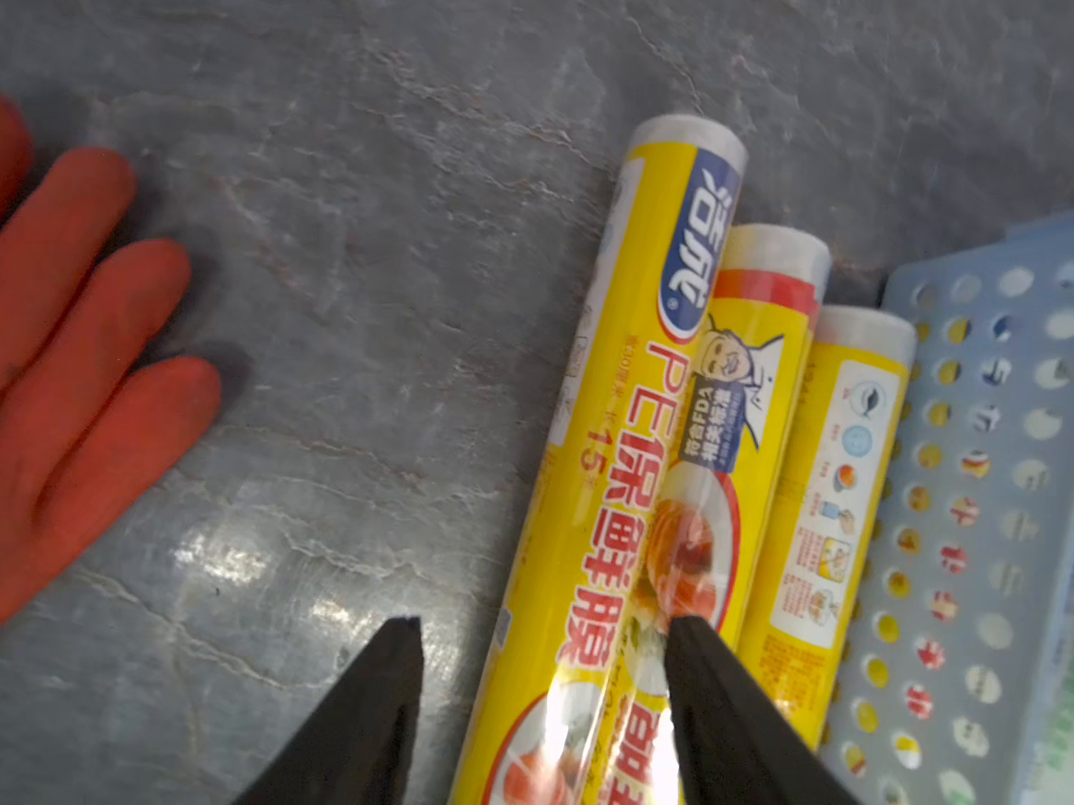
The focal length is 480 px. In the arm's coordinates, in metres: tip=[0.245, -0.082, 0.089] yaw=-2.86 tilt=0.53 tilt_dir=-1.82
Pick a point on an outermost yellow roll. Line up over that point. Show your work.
Outermost yellow roll: at (623, 431)
Going straight down, the gripper lands at: (471, 519)
Gap right in the image ≈ 0.040 m
Gap up in the image ≈ 0.032 m
Image right, in the arm's axes = (cos(yaw), sin(yaw)) = (cos(-2.86), sin(-2.86)) = (-0.961, -0.278)
Image up, in the arm's axes = (-sin(yaw), cos(yaw)) = (0.278, -0.961)
Move = gap right * image right + gap up * image up = 0.040 * (-0.961, -0.278) + 0.032 * (0.278, -0.961) = (-0.030, -0.042) m
Goal = tip + move = (0.245, -0.082) + (-0.030, -0.042) = (0.215, -0.124) m
Length of the move = sqrt((-0.030)^2 + (-0.042)^2) = 0.052 m
Lined up before the move (within 0.02 m)? 0.052 >= 0.02, so no
